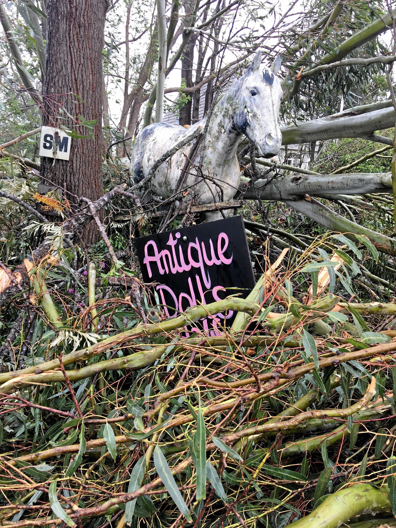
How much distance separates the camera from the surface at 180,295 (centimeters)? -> Estimated at 303cm.
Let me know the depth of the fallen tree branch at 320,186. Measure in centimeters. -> Approximately 391cm.
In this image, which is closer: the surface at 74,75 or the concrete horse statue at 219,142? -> Closer: the concrete horse statue at 219,142
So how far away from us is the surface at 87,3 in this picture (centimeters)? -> It's about 458cm away.
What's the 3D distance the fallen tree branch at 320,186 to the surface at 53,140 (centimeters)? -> 240cm
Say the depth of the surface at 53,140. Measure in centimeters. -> Approximately 430cm.
